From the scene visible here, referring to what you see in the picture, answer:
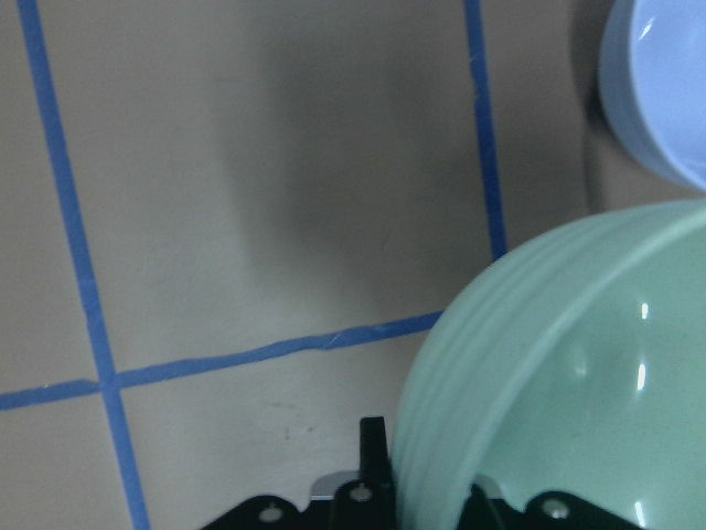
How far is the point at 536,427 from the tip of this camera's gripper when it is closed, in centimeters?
4.7

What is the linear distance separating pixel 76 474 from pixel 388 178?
0.833 ft

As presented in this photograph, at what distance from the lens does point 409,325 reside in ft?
1.030

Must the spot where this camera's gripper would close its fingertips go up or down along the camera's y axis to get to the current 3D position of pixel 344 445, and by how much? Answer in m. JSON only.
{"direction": "down", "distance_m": 0.053}

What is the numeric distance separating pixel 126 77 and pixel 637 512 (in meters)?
0.311

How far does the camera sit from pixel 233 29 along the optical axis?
0.926 feet

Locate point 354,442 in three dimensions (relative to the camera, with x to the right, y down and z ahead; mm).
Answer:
(-1, 109, 319)

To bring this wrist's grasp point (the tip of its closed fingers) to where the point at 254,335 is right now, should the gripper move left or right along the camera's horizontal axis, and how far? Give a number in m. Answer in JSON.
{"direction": "left", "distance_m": 0.073}

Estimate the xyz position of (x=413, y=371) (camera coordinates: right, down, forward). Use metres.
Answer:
(0.015, 0.028, 0.138)

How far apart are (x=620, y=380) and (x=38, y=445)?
1.013 ft

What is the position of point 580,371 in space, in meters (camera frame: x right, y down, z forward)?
(0.073, 0.034, 0.165)

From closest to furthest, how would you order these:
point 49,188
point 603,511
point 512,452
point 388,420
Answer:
point 603,511
point 512,452
point 49,188
point 388,420

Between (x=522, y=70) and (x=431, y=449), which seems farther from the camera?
(x=522, y=70)

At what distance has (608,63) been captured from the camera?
26.0 cm

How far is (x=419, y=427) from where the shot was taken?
0.392ft

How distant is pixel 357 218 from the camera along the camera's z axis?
303mm

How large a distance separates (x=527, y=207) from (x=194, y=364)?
22.1 centimetres

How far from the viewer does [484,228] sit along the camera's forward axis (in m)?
0.312

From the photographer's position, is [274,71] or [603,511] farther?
[274,71]

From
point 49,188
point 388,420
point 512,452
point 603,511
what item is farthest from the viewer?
point 388,420

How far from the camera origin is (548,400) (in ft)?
0.542

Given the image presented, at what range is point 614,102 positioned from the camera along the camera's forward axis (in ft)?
0.853

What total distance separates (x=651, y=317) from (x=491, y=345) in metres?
0.080

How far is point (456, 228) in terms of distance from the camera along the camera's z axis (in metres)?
0.310

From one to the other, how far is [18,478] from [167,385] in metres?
0.102

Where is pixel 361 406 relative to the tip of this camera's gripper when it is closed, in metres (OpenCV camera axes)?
(-0.009, 0.029, 0.156)

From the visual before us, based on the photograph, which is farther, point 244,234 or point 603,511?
point 244,234
